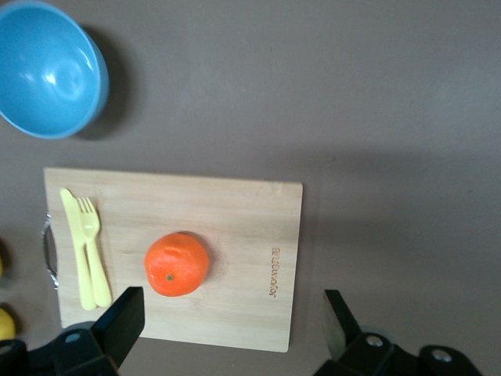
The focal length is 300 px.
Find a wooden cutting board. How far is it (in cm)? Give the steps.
Pixel: (235, 227)
Edges: (57, 253), (295, 267)
Apparent size = √((295 − 57)² + (267 − 253)²) = 238 px
True size ≈ 32.5 cm
Depth = focal length × true size / apparent size = 300 × 32.5 / 238 = 41.0 cm
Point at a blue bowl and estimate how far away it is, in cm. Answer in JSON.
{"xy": [48, 70], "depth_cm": 35.3}
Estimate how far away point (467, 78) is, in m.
0.337
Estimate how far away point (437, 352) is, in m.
0.098
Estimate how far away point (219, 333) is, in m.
0.420
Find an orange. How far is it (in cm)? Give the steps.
Pixel: (178, 265)
Edges: (147, 276), (207, 252)
Apparent size = √((207 − 147)² + (276 − 252)²) = 65 px
True size ≈ 7.3 cm
Depth = focal length × true size / apparent size = 300 × 7.3 / 65 = 33.7 cm
